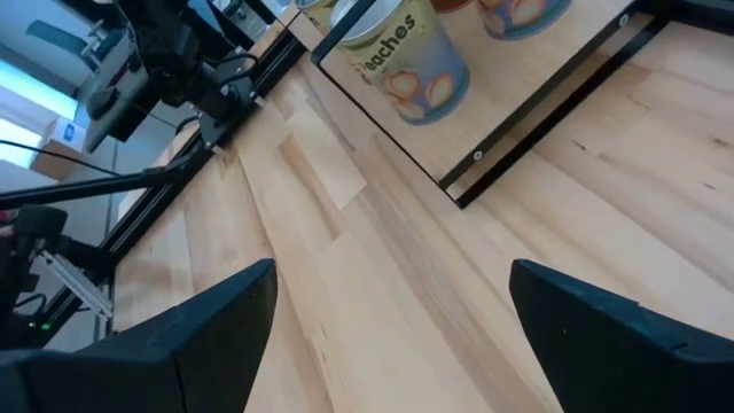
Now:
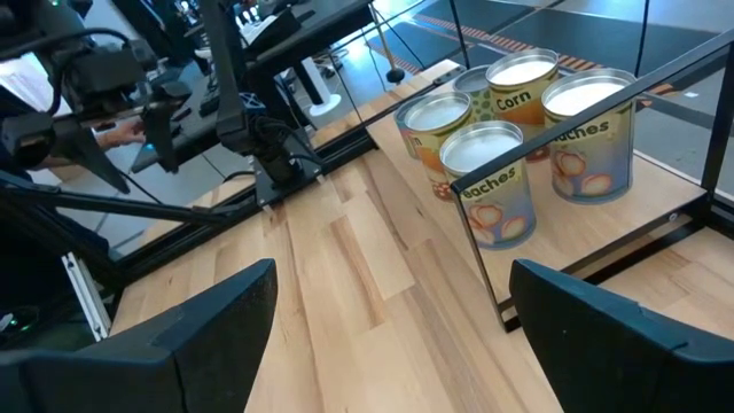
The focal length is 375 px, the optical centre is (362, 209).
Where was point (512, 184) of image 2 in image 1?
[416, 37]
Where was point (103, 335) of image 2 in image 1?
[108, 316]
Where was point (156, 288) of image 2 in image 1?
[140, 259]
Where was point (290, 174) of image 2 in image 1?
[228, 107]
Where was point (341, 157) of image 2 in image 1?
[275, 71]
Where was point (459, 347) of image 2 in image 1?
[416, 236]
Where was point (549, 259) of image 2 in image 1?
[487, 115]
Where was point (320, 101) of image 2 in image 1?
[272, 20]
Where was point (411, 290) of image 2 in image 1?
[364, 192]
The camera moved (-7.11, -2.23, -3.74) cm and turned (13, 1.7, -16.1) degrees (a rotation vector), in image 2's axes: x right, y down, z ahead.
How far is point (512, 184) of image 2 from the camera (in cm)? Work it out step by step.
Match in image 1: (416, 37)
Lens distortion: small
With the camera's turn undone = (416, 37) rotated by (-13, -1.7, 16.1) degrees = (432, 149)
Disparity in x = 432 - 512 = -80 px
Pixels from centre = 432 - 362 = 70 px
Depth = (focal length × move right - pixels from centre × move ahead) / disparity = (375 × (-7.11) - 70 × (-3.74)) / (-80) = (-2666.25 - (-261.8)) / (-80) = -2404.45 / (-80) = 30.1 cm
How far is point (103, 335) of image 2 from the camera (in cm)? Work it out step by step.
Match in image 1: (108, 316)
Lens distortion: small
With the camera's turn undone = (108, 316) rotated by (-13, -1.7, 16.1) degrees = (37, 331)
Disparity in x = 37 - 103 = -66 px
Pixels from centre = 37 - 362 = -325 px
Depth = (focal length × move right - pixels from centre × move ahead) / disparity = (375 × (-7.11) - (-325) × (-3.74)) / (-66) = (-2666.25 - 1215.5) / (-66) = -3881.75 / (-66) = 58.8 cm
